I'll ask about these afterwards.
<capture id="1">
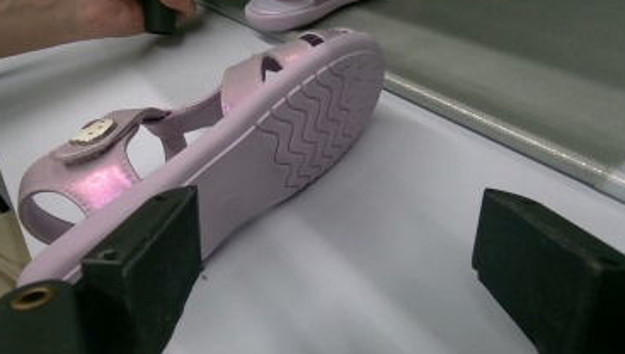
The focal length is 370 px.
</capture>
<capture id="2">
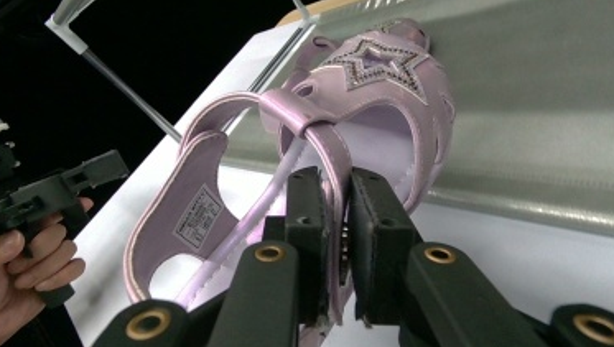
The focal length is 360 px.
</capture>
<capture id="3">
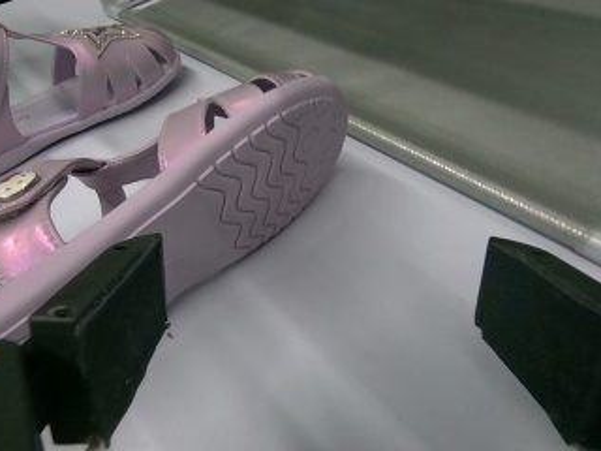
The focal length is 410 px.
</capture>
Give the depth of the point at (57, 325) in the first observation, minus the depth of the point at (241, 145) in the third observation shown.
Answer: -3.2 inches
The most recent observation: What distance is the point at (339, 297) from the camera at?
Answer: About 6.5 inches
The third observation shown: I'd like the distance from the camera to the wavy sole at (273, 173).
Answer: About 6.0 inches
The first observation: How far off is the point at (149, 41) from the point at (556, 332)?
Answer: About 14.0 inches
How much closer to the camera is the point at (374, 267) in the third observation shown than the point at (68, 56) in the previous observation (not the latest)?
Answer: 30.4 inches
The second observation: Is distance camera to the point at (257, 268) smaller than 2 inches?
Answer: Nope
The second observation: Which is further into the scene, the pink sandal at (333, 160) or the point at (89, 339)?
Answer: The point at (89, 339)
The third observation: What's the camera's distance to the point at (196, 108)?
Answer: About 5.7 inches
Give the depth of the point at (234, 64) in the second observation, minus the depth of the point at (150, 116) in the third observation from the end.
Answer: 16.2 inches
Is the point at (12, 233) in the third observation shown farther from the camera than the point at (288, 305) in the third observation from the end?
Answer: Nope
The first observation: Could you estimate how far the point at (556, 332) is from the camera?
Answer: About 3.0 inches
